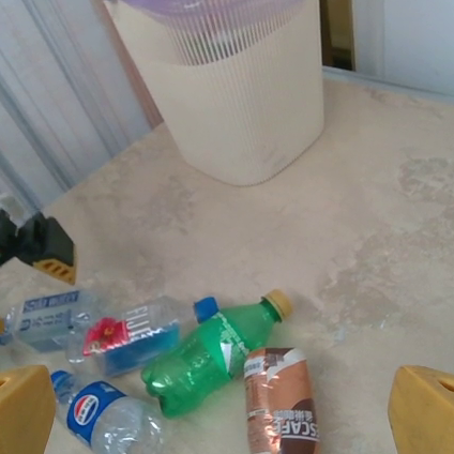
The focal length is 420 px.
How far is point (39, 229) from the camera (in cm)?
39.3
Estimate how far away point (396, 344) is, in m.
0.40
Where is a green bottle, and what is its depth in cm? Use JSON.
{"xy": [181, 377], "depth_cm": 38.7}
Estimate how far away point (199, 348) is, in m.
0.40
